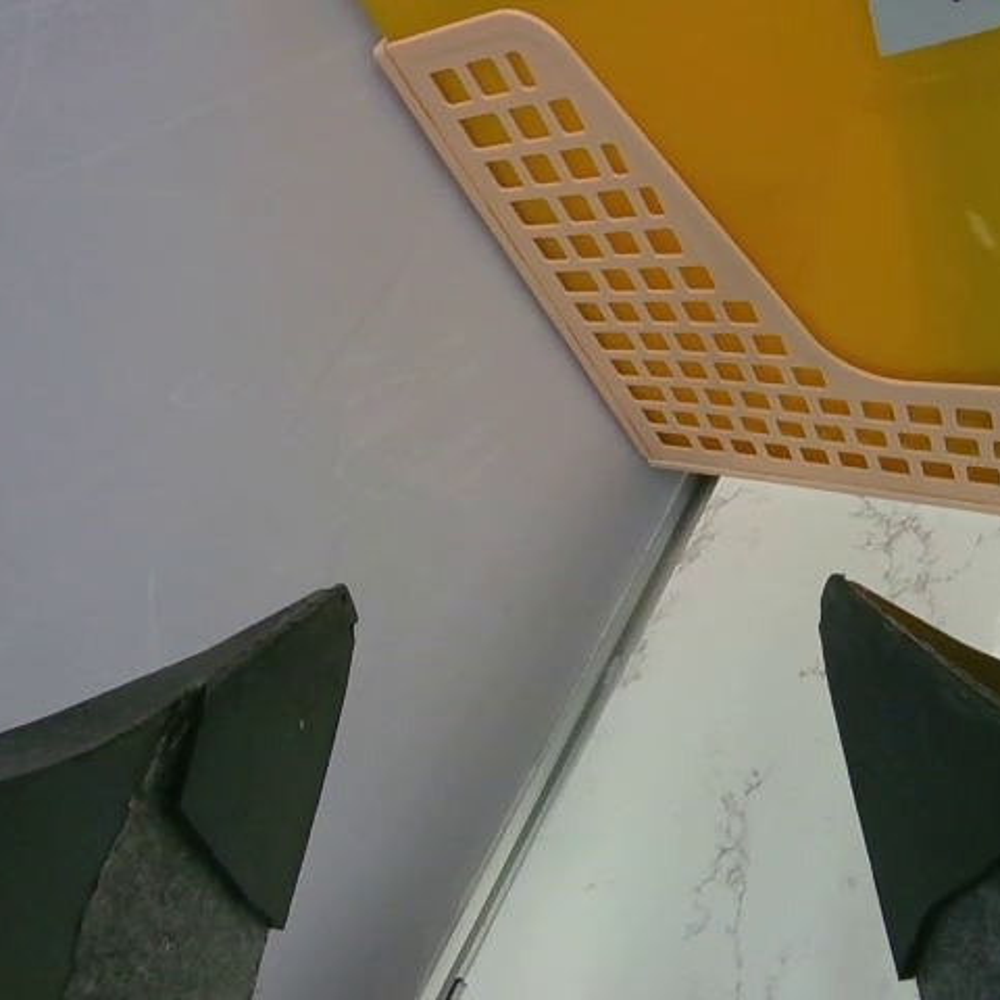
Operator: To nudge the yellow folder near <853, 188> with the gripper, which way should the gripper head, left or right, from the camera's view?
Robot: right
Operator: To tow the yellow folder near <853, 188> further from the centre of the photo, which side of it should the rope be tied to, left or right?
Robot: right
